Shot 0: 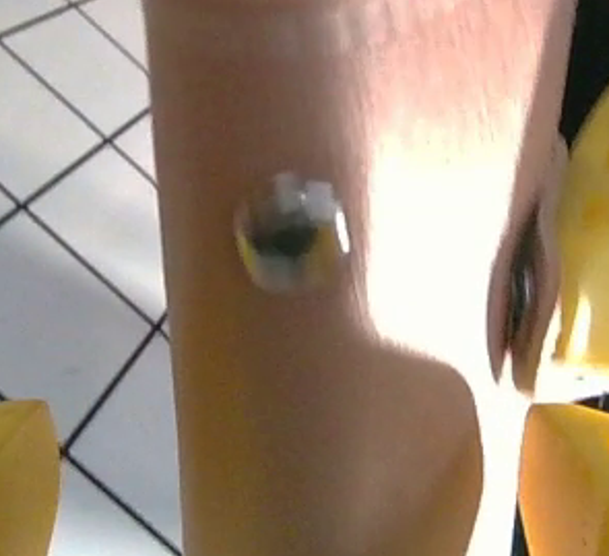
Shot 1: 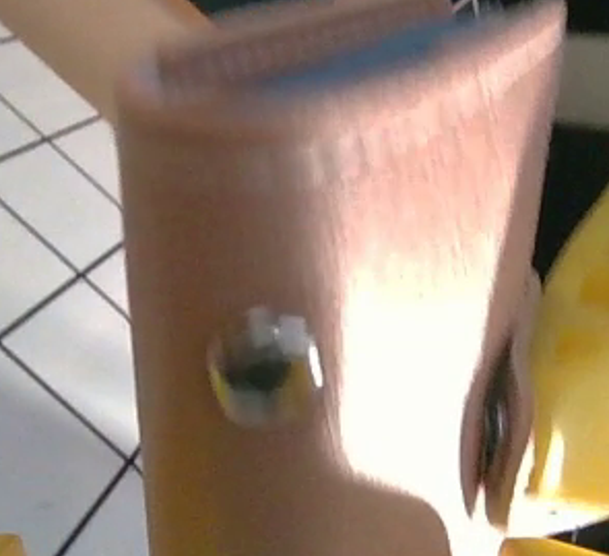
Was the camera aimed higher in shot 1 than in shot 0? yes
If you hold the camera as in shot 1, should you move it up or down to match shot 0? down
